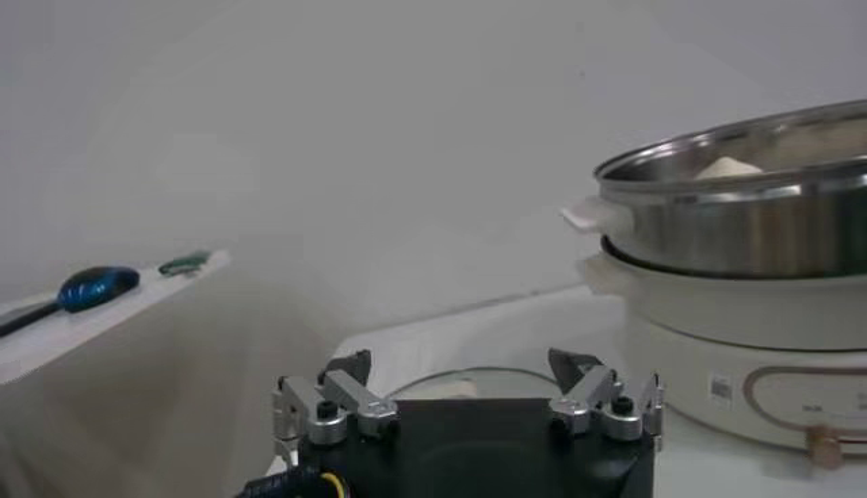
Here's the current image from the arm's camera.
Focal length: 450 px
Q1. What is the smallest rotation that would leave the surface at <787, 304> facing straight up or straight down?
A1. ~85°

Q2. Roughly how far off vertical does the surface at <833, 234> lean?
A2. ~0°

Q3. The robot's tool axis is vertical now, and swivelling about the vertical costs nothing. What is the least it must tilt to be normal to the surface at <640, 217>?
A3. ~85°

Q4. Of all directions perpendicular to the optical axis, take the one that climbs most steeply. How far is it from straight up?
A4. ~14°

